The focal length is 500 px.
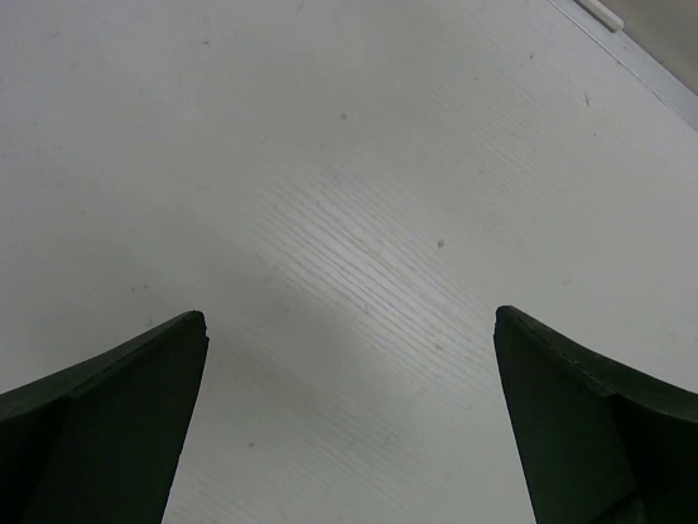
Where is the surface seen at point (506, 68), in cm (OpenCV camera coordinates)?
(9.9, -12.1, 30.8)

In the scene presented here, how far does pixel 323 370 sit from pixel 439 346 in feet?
0.23

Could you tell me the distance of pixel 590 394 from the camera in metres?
0.08

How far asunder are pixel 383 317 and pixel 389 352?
2.1cm

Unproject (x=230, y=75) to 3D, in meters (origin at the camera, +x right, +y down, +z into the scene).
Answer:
(-0.067, -0.106, 0.283)

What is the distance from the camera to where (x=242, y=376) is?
0.904 ft

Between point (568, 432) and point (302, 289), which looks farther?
point (302, 289)

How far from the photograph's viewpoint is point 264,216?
282mm

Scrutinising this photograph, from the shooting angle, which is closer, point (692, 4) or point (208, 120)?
point (208, 120)

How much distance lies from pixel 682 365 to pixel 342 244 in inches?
9.23

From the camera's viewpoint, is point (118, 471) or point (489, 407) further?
point (489, 407)

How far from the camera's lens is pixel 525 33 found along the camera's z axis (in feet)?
1.02

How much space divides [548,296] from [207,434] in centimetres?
21.4

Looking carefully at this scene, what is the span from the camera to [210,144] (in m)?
0.28

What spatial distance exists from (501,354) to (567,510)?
50 millimetres

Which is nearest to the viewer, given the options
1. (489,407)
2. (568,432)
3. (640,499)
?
(640,499)

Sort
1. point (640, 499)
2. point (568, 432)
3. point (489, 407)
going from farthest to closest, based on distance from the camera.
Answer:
1. point (489, 407)
2. point (568, 432)
3. point (640, 499)

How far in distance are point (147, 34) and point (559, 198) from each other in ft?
0.86

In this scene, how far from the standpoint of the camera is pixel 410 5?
301 millimetres

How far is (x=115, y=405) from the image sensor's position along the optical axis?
9.8 centimetres

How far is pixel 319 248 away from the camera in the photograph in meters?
0.28

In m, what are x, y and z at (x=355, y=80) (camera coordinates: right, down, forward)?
(0.004, -0.107, 0.293)

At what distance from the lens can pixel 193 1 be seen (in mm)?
283
